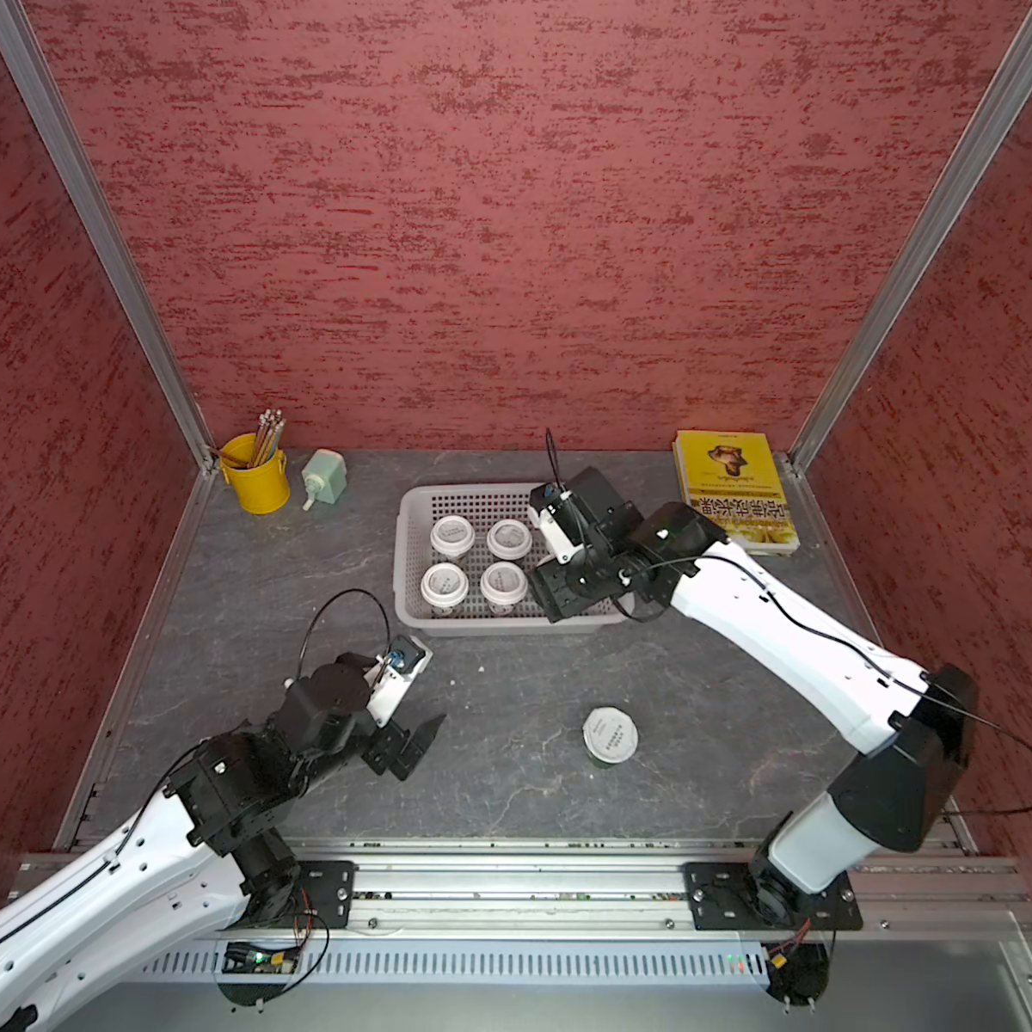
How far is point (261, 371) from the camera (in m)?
1.120
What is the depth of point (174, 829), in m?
0.493
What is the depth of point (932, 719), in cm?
47.9
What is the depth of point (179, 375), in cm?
110.9
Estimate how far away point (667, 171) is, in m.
0.849
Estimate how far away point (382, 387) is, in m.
1.148
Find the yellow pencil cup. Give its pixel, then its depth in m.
(261, 487), 1.101 m
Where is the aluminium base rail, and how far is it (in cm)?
(465, 890), 76.8 cm
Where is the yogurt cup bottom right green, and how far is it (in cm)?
(610, 734), 82.3 cm
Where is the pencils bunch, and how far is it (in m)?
(269, 428), 1.042 m
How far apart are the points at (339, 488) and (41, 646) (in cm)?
50.5
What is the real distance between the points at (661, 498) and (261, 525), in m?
0.738
